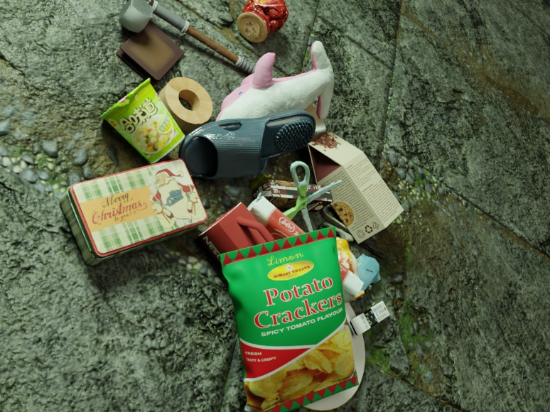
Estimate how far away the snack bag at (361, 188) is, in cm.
124.3
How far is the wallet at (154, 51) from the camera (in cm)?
115.0
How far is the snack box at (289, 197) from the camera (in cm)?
116.0
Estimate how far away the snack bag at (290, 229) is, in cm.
106.7
